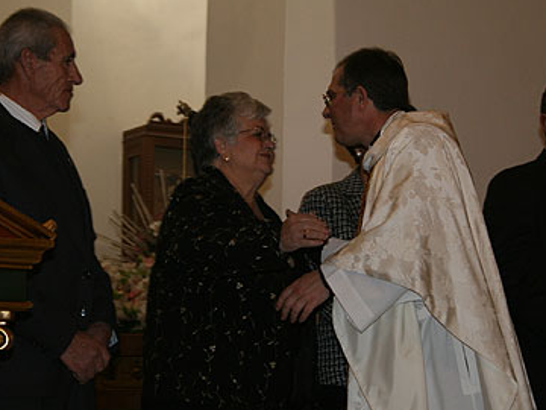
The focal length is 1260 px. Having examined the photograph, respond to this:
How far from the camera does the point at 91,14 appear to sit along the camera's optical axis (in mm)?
10391

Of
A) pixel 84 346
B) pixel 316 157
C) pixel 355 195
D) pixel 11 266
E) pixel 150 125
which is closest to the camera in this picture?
pixel 11 266

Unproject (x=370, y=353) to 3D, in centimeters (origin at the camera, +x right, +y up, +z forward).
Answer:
(27, -41, 356)

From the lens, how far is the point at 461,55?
230 inches

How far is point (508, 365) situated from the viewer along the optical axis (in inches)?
136

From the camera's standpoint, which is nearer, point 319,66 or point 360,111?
point 360,111

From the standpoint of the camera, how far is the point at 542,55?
6.06 meters

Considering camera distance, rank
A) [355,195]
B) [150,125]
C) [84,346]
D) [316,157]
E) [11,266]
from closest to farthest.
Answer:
[11,266]
[84,346]
[355,195]
[316,157]
[150,125]

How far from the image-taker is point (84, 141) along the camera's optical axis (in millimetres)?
10135

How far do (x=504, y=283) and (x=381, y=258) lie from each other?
1.37 meters

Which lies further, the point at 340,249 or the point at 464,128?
the point at 464,128

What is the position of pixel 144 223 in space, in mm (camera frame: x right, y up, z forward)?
(-944, -139, 9323)

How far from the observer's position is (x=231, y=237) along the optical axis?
12.6 ft

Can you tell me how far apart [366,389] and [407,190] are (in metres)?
0.57

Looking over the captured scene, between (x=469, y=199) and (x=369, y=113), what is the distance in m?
0.50

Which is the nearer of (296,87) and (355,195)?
(355,195)

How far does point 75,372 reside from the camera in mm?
3589

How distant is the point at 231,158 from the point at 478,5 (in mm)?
2246

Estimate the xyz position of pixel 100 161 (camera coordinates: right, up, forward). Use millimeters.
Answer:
(-1388, 349, 10187)

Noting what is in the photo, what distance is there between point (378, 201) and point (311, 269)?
53 cm

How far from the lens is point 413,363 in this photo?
11.5 feet

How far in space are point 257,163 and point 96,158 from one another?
244 inches

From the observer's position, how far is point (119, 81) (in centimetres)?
1043
